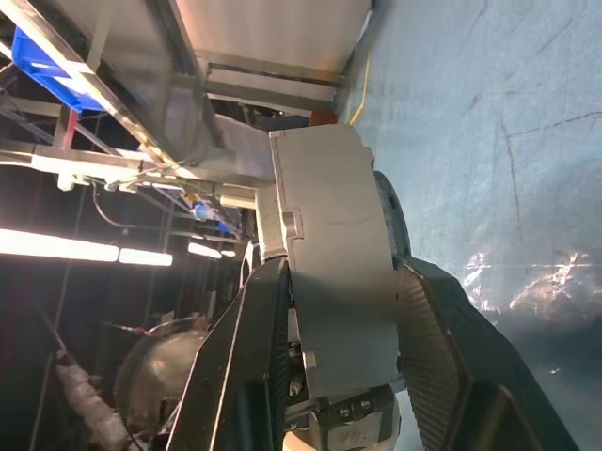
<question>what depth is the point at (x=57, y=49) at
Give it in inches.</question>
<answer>Its depth is about 17.2 inches.</answer>
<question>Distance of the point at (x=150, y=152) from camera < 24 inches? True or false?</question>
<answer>false</answer>
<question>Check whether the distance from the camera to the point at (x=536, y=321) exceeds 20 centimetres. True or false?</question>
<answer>false</answer>
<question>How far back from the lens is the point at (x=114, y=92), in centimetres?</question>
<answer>About 56.7 centimetres.</answer>
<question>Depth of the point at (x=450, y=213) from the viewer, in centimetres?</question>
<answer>Depth: 23.9 centimetres.</answer>
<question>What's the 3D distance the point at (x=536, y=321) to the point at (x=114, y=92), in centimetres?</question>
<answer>Roughly 61.3 centimetres.</answer>
